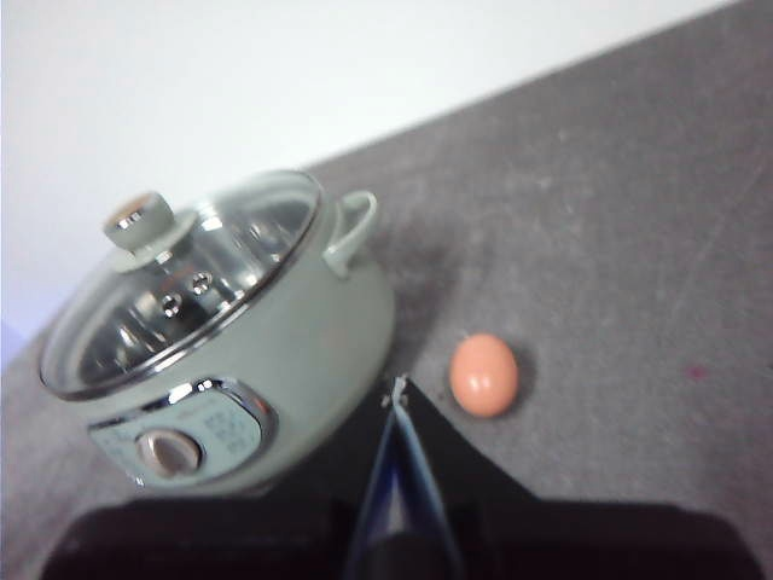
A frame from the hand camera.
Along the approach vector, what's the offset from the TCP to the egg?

181mm

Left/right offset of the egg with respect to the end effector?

56mm right

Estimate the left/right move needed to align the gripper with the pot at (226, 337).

98mm left

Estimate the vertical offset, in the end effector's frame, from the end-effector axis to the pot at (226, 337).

69mm down

